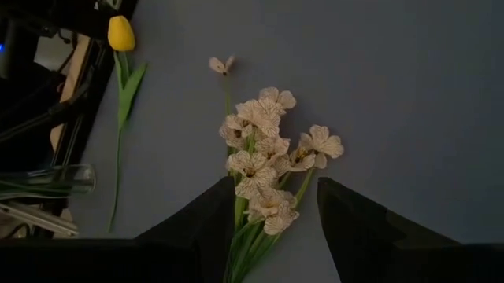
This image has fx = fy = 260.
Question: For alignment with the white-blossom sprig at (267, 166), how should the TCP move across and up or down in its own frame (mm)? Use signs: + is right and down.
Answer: (-1, 27)

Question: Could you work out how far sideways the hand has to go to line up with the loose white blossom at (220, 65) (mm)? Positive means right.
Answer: -43

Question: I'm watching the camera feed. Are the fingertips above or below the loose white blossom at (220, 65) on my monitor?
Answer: below

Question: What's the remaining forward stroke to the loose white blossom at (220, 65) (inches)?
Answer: 6

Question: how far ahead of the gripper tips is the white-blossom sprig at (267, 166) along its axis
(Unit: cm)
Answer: 7

